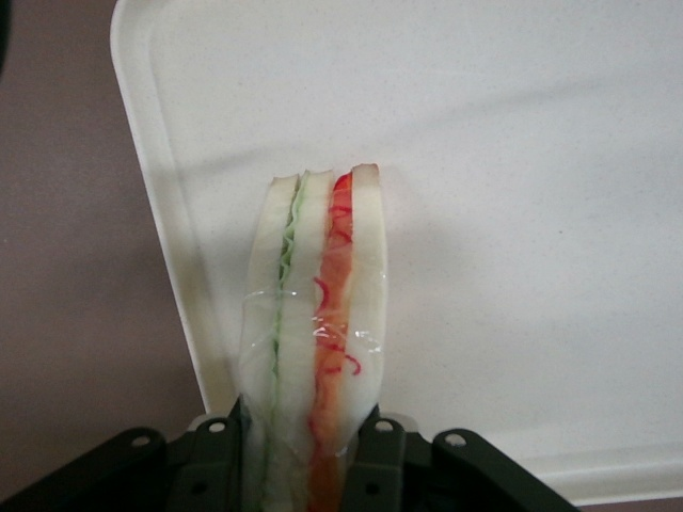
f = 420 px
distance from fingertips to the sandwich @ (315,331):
4.8 cm
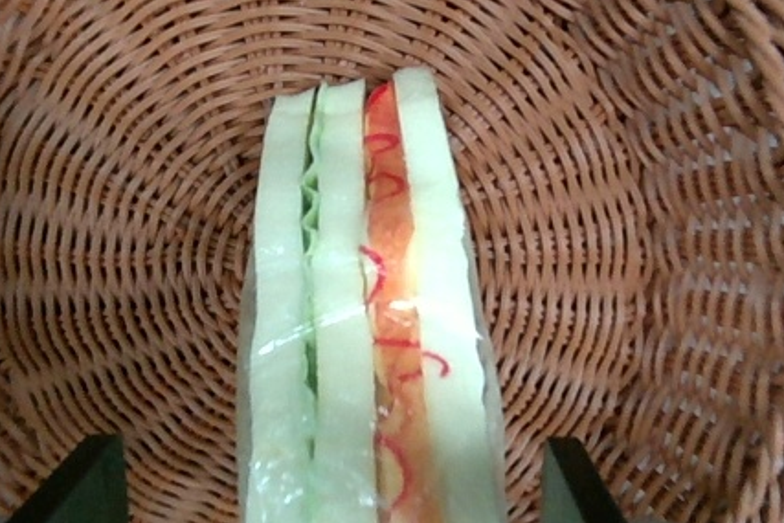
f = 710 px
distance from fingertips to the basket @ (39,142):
13.9 cm
